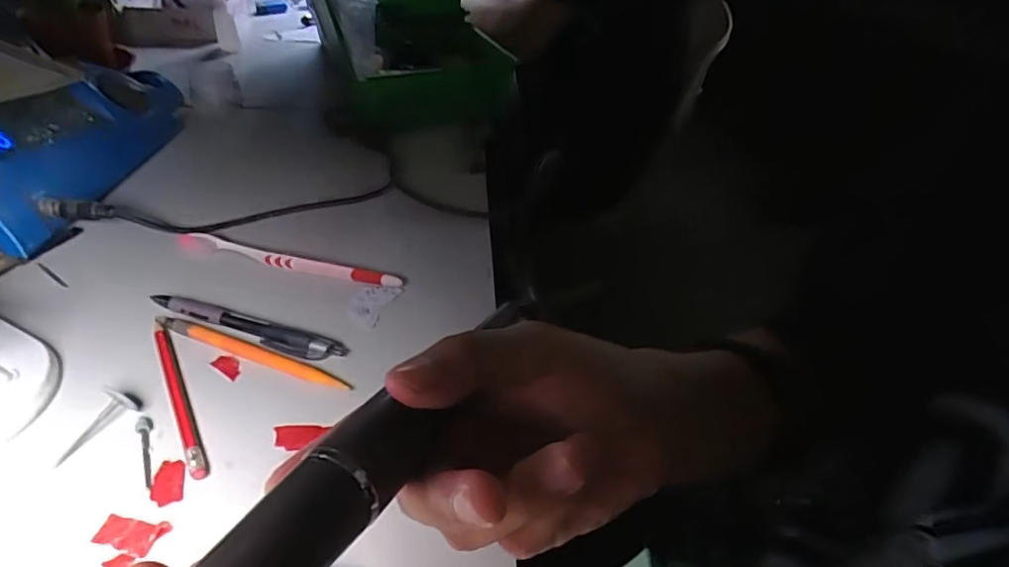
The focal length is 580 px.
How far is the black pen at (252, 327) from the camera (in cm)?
36.9
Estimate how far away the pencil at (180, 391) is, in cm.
33.1
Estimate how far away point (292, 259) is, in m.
0.415
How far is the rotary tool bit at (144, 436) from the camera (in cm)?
30.2
